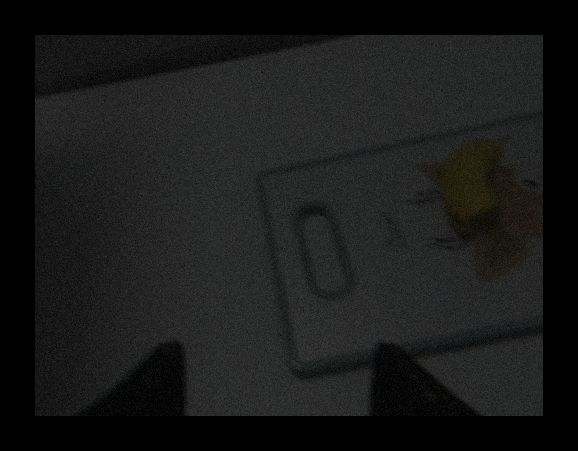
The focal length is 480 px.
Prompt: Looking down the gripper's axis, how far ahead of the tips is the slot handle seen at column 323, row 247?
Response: 11.2 inches

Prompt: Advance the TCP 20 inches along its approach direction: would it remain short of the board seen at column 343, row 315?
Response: No

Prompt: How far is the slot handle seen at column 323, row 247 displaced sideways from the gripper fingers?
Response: 1.7 inches to the right

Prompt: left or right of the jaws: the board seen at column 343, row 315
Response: Right

